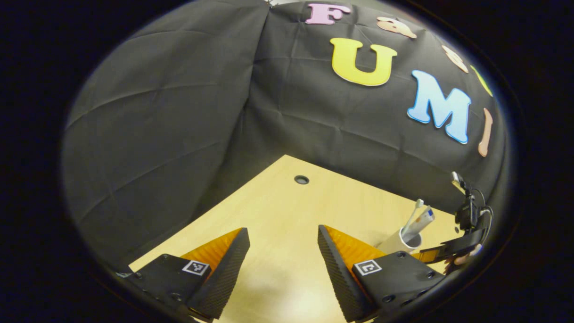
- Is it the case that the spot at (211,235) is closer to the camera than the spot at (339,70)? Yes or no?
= Yes
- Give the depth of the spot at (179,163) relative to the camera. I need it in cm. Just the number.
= 62.1
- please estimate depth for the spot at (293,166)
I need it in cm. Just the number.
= 69.9
